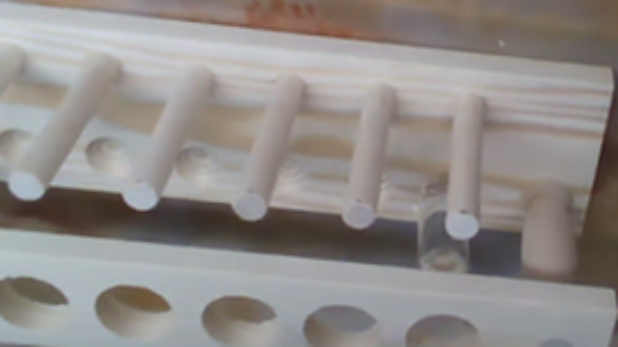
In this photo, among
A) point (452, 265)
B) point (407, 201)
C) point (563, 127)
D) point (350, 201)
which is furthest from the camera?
point (407, 201)

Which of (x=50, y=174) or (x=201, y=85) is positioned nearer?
(x=50, y=174)

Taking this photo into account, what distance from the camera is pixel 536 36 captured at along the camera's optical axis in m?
0.32

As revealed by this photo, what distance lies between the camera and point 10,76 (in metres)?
0.33

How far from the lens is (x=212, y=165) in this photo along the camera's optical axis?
35.0 cm

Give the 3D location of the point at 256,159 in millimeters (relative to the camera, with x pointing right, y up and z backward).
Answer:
(-15, 4, -291)

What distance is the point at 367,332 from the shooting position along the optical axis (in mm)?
294

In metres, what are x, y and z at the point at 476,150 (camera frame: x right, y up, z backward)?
(0.050, 0.007, -0.295)

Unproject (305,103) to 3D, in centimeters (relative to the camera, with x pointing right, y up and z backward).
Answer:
(-0.1, 2.3, -33.0)

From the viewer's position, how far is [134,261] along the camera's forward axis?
28.5cm

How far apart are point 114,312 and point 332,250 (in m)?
0.10

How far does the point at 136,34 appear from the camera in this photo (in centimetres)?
32.6

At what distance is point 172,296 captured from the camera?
0.29m

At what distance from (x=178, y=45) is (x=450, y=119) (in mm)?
89

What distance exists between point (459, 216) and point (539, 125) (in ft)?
0.23

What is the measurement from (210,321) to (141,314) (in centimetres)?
2.4

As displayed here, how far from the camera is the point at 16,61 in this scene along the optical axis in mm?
333

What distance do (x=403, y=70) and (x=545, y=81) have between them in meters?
0.05

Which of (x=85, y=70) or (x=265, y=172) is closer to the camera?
(x=265, y=172)

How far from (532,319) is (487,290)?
0.01m

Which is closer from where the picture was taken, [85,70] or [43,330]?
[43,330]

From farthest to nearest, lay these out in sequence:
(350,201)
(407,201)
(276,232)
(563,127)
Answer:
(276,232) → (407,201) → (563,127) → (350,201)

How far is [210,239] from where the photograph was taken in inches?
15.20
